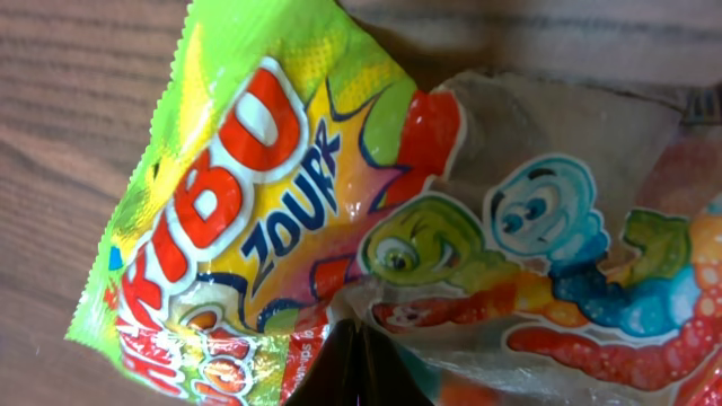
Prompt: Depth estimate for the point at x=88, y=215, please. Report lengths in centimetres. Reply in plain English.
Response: The point at x=88, y=215 is at a depth of 13.3 cm.

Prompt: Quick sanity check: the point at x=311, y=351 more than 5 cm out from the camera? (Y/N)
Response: Y

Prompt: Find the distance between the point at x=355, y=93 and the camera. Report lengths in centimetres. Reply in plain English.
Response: Seen from the camera, the point at x=355, y=93 lies at a depth of 8.0 cm.

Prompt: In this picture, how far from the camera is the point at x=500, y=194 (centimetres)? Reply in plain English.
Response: The distance from the camera to the point at x=500, y=194 is 7.7 cm.

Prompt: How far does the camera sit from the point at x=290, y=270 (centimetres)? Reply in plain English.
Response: The point at x=290, y=270 lies at roughly 9.0 cm from the camera.

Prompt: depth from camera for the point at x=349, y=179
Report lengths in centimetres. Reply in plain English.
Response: The point at x=349, y=179 appears at a camera distance of 8.2 cm.

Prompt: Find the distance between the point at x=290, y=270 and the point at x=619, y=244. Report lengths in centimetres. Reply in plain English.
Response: Taking depth into account, the point at x=290, y=270 and the point at x=619, y=244 are 7.5 cm apart.

